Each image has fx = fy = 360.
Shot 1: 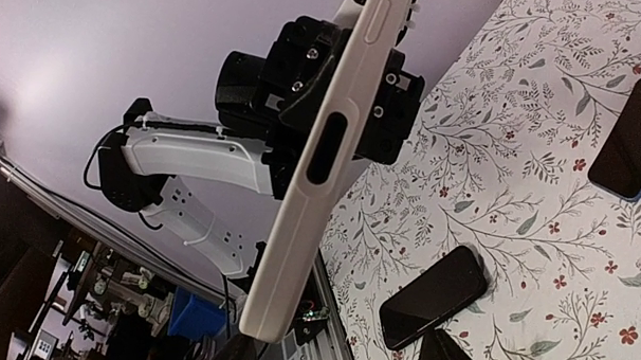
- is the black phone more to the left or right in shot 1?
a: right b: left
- a
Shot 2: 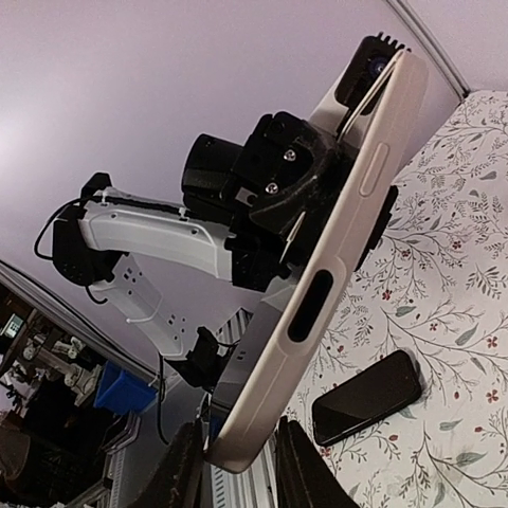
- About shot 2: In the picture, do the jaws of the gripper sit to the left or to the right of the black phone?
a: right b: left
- b
